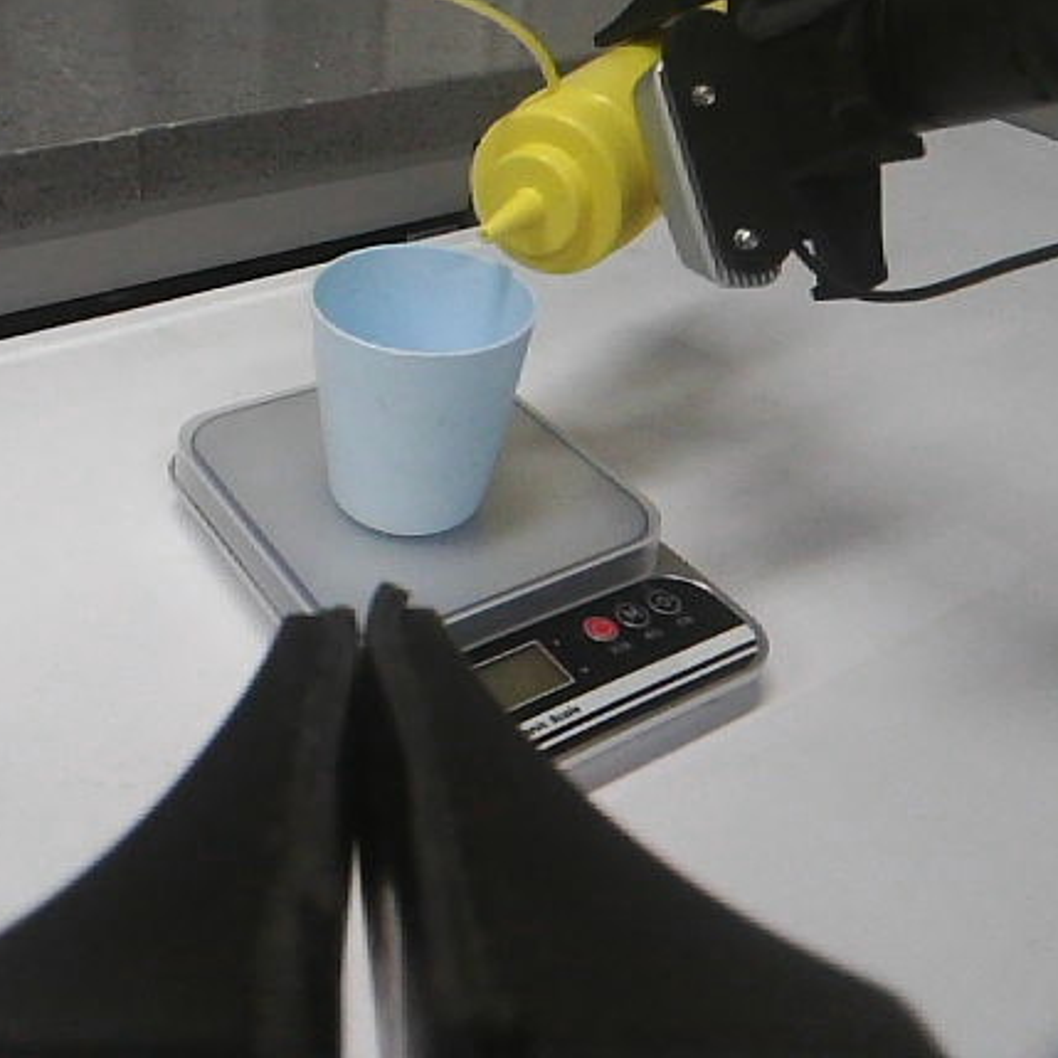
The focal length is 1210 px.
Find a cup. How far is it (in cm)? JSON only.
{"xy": [418, 324], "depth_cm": 44.4}
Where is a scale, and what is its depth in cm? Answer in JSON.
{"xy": [605, 644], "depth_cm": 40.9}
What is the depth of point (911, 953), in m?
0.341
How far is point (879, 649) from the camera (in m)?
0.443
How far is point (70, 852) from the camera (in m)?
0.357
